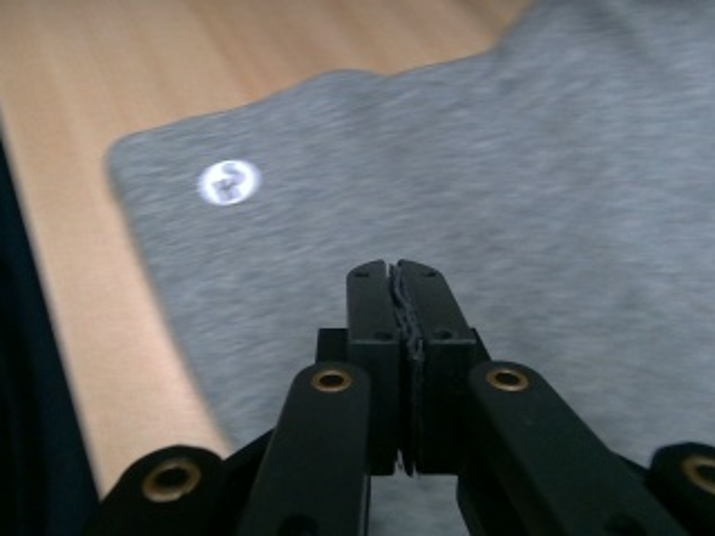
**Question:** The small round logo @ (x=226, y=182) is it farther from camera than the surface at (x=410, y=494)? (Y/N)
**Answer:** Y.

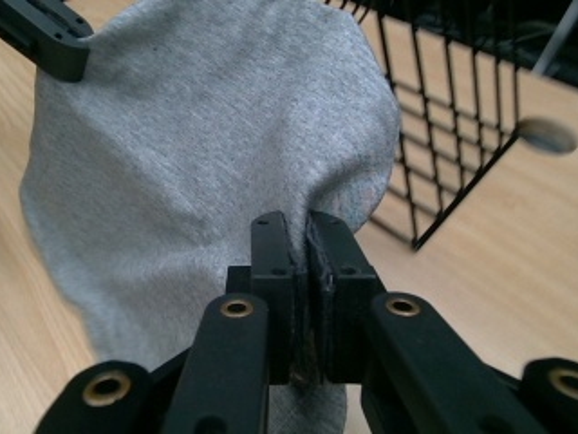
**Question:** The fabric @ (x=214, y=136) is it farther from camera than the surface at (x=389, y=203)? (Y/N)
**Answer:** N.

